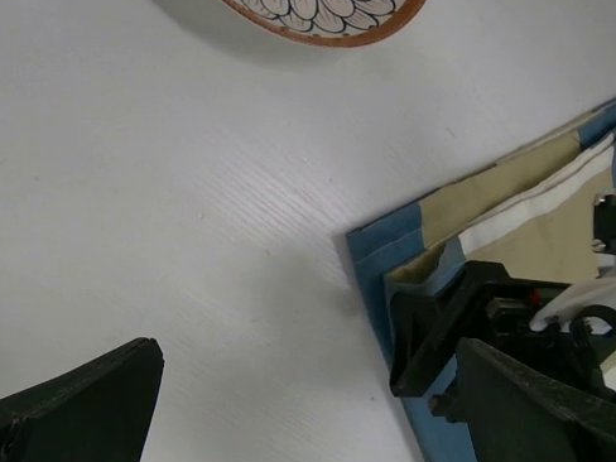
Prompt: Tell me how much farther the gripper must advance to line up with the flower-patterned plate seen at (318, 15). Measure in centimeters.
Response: 25.9 centimetres.

